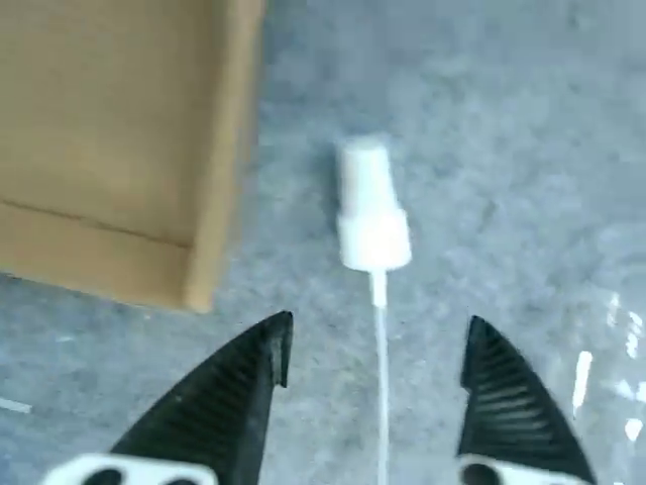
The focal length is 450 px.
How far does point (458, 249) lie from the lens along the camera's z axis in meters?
0.17

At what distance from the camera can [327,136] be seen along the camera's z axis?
153 mm

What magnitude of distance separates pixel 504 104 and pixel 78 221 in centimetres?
15.0

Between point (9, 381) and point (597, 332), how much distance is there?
0.23 meters

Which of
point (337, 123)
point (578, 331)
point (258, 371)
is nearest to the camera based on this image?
point (258, 371)

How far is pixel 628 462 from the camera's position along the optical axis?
201 millimetres

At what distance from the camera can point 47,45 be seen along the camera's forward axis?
0.14 meters

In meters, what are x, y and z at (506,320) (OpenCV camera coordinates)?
(0.066, 0.030, 0.176)

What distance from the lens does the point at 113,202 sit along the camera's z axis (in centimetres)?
15.7

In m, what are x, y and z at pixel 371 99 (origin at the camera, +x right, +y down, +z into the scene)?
(0.012, -0.047, 0.150)

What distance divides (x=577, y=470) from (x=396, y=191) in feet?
0.33

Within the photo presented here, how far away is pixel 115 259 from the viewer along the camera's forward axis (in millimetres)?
142

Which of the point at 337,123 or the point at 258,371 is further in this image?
the point at 337,123

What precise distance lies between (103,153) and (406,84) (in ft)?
0.34

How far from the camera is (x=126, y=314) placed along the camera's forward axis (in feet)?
0.57

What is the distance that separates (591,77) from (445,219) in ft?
0.21

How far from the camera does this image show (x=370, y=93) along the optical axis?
5.88 inches

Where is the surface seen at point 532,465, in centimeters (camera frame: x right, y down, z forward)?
(3.3, 3.8, 7.7)

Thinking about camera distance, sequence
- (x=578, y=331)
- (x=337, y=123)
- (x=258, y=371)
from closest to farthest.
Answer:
(x=258, y=371), (x=337, y=123), (x=578, y=331)

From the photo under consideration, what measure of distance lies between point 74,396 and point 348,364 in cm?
11.1

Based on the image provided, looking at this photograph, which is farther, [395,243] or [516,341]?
[516,341]

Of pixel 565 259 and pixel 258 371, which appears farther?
pixel 565 259

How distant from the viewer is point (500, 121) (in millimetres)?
153
